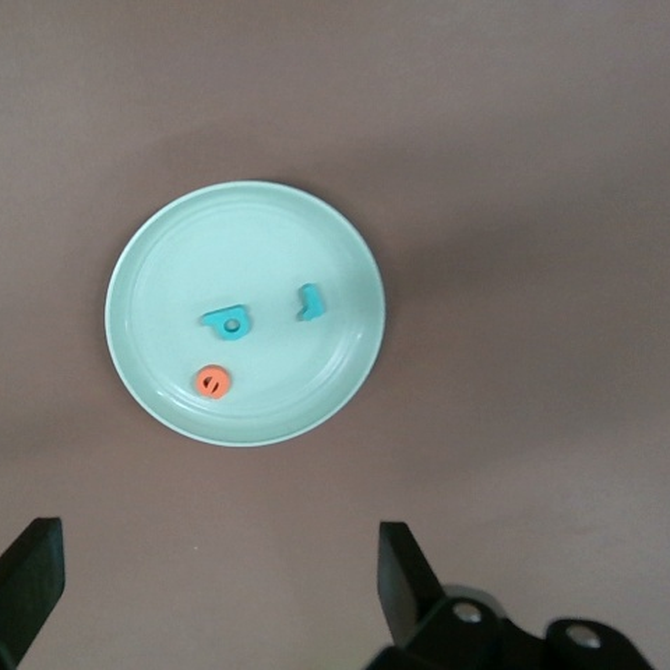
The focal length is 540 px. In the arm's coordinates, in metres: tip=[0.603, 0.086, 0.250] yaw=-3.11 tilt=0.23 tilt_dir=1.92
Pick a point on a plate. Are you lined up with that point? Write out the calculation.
Plate: at (145, 237)
Where the gripper would land: (218, 308)
Offset right in the image ≈ -0.047 m
Offset up in the image ≈ 0.055 m
Image right, in the arm's axes = (cos(yaw), sin(yaw)) = (cos(-3.11), sin(-3.11)) = (-1.000, -0.032)
Image up, in the arm's axes = (-sin(yaw), cos(yaw)) = (0.032, -1.000)
Move = offset right × image right + offset up × image up = -0.047 × (-1.000, -0.032) + 0.055 × (0.032, -1.000) = (0.049, -0.053) m
New position = tip + move = (0.603, 0.086) + (0.049, -0.053) = (0.652, 0.033) m
Length of the move = √(0.049² + (-0.053)²) = 0.072 m
Lined up (within 0.02 m)? 0.072 ≥ 0.02, so no
